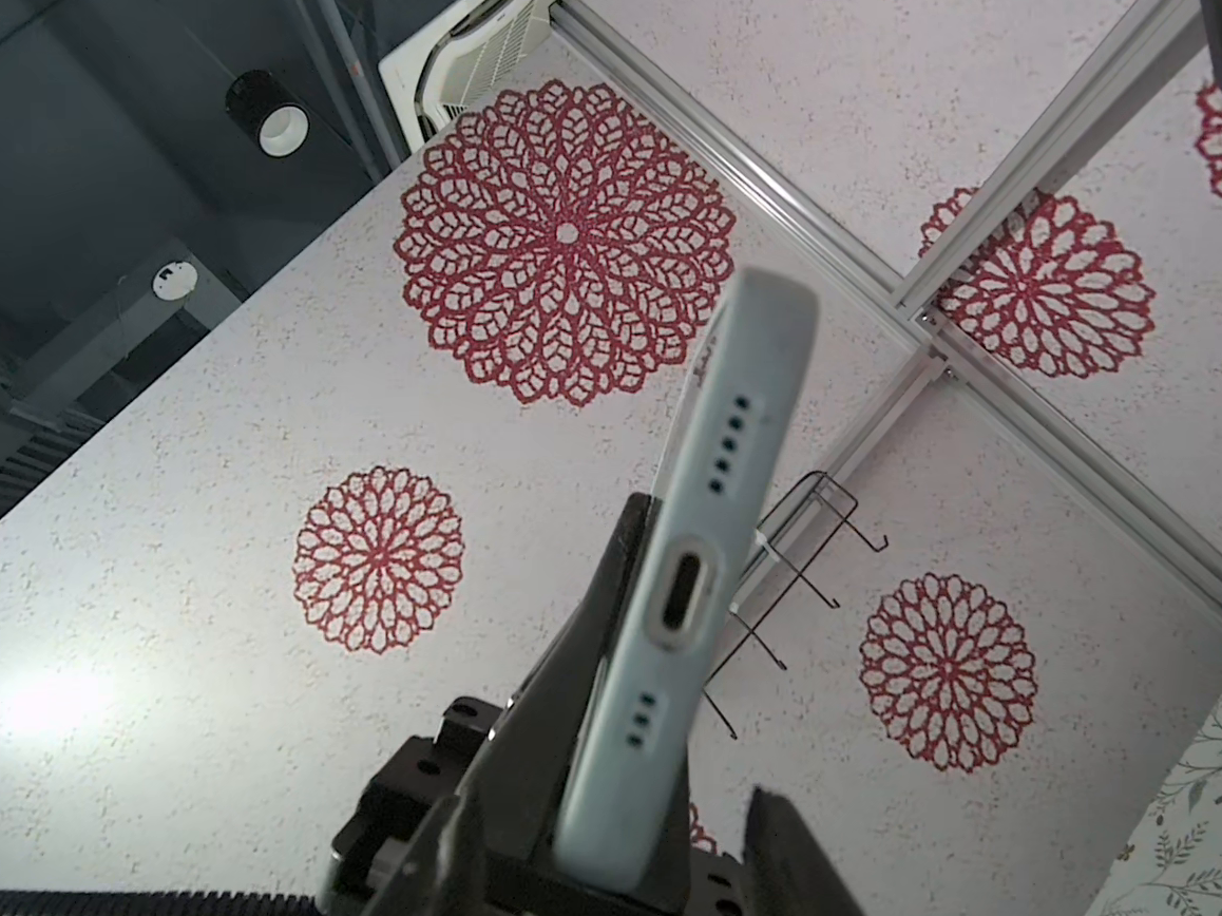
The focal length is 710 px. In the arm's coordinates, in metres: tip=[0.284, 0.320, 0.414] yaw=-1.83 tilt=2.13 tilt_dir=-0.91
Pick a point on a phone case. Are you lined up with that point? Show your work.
Phone case: at (713, 482)
Where the gripper would land, going straight down: below the picture
Offset right in the picture ≈ 0.034 m
Offset up in the picture ≈ -0.030 m (as if seen from straight overhead; perspective puts the point's pixel above the landing spot)
Picture right, in the arm's axes = (cos(yaw), sin(yaw)) = (cos(-1.83), sin(-1.83)) = (-0.256, -0.967)
Picture up, in the arm's axes = (-sin(yaw), cos(yaw)) = (0.967, -0.256)
Move = offset right · picture right + offset up · picture up = 0.034 · (-0.256, -0.967) + (-0.030) · (0.967, -0.256) = (-0.038, -0.025) m
Goal = tip + move = (0.284, 0.320) + (-0.038, -0.025) = (0.246, 0.295) m
Distance to move = √((-0.038)² + (-0.025)²) = 0.045 m
Lined up (within 0.02 m)? 0.045 ≥ 0.02, so no
